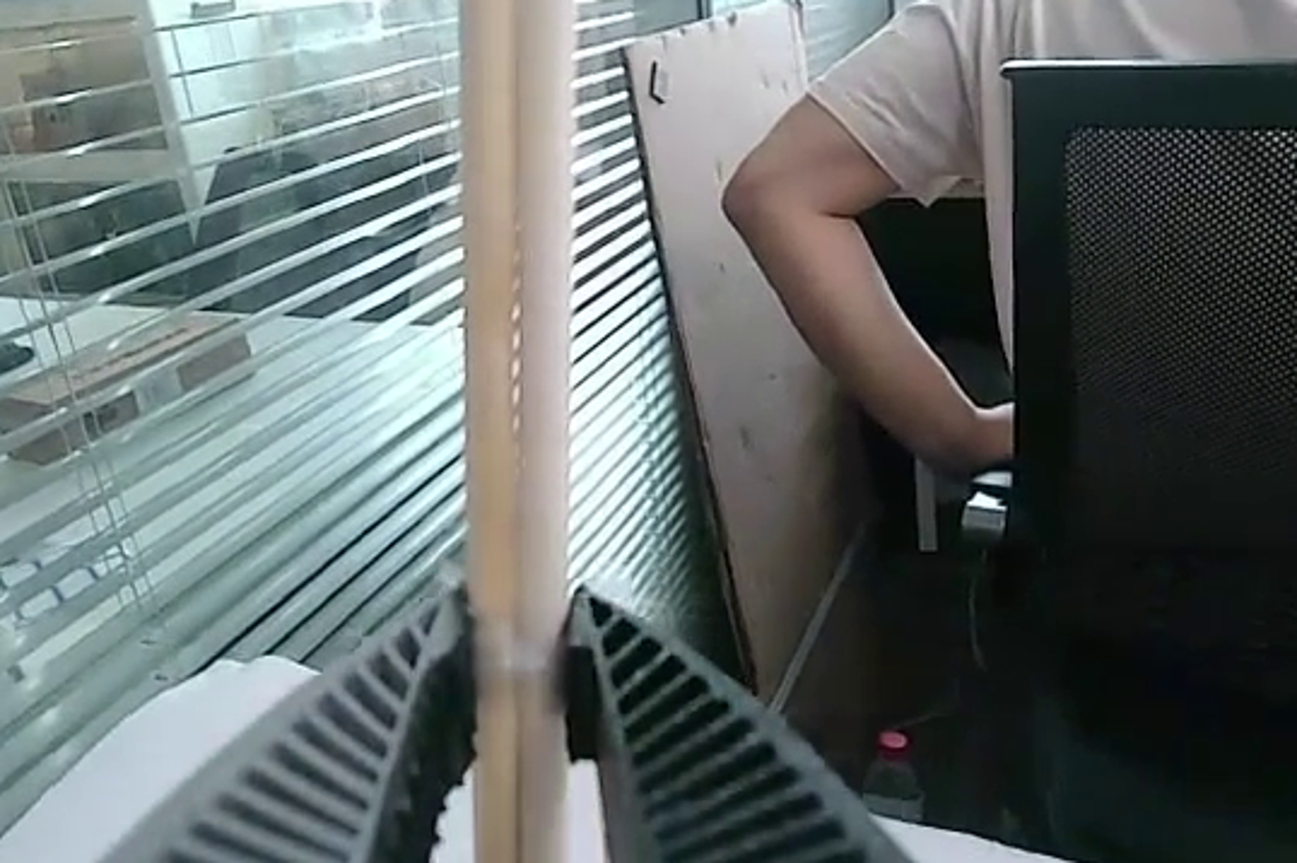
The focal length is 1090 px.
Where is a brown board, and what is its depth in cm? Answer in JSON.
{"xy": [712, 80], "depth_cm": 113.0}
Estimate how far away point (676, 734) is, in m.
0.10
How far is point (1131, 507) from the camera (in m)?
0.70
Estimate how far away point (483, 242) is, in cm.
11.9
